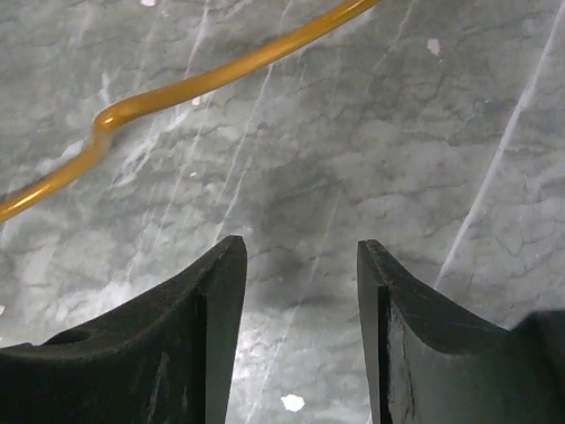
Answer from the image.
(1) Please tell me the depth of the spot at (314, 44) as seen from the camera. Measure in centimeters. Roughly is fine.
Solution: 15 cm.
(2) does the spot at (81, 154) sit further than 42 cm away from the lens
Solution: No.
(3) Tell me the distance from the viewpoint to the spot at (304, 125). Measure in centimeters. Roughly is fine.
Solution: 16 cm.
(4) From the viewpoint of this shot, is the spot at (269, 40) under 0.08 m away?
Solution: No.
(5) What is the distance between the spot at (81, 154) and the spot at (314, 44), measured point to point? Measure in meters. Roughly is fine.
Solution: 0.09 m.
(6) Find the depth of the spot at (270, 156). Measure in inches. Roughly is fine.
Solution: 6 in.
